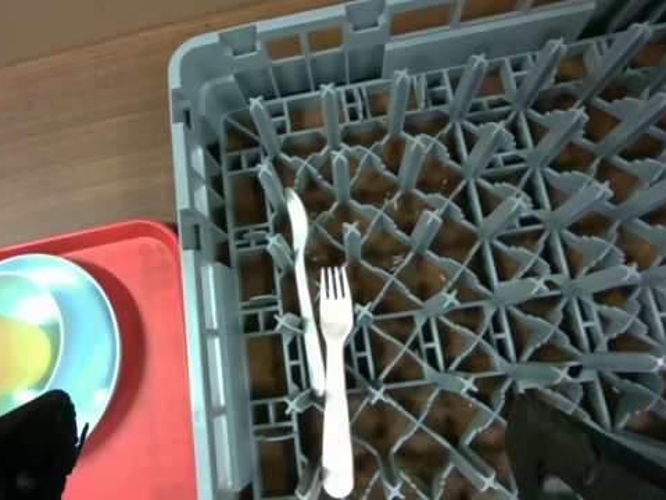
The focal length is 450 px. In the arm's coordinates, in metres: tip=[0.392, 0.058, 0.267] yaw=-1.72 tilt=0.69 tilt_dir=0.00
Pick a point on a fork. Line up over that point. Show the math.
Fork: pixel (333, 363)
Spot straight below the gripper: (331, 380)
Gap right in the picture ≈ 0.001 m
Gap up in the picture ≈ 0.012 m
Picture right, in the arm's axes = (cos(yaw), sin(yaw)) = (cos(-1.72), sin(-1.72)) = (-0.149, -0.989)
Picture up, in the arm's axes = (-sin(yaw), cos(yaw)) = (0.989, -0.149)
Move = gap right · picture right + gap up · picture up = 0.001 · (-0.149, -0.989) + 0.012 · (0.989, -0.149) = (0.012, -0.003) m
Target = tip + move = (0.392, 0.058) + (0.012, -0.003) = (0.404, 0.055) m
Length of the move = √(0.012² + (-0.003)²) = 0.012 m
Lined up before moving (within 0.02 m)? 0.012 < 0.02, so yes
